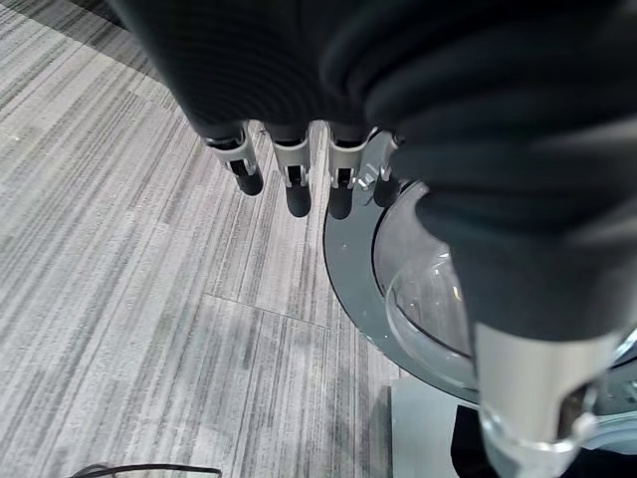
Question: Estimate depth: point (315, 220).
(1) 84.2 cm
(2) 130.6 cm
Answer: (1) 84.2 cm

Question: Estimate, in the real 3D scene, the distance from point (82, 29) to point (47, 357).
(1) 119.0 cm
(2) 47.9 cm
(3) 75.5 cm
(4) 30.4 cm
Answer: (3) 75.5 cm

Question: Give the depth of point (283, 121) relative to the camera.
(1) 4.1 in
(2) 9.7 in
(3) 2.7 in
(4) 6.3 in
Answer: (3) 2.7 in

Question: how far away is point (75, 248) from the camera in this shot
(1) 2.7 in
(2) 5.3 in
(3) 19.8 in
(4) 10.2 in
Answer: (3) 19.8 in

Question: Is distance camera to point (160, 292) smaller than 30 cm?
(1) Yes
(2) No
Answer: (2) No

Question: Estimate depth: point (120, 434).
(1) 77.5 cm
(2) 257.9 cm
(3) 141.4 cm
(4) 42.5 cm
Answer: (4) 42.5 cm

